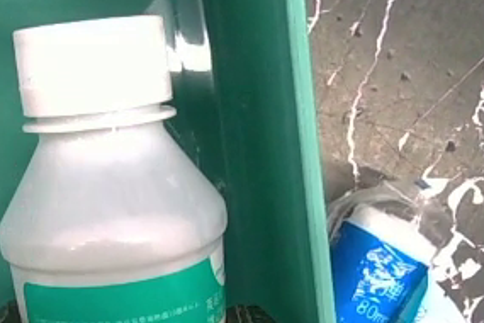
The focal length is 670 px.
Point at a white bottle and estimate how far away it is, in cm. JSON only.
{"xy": [116, 221], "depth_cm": 12.4}
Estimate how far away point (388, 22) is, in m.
0.225
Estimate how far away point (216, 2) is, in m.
0.207
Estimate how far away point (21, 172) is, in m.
0.233
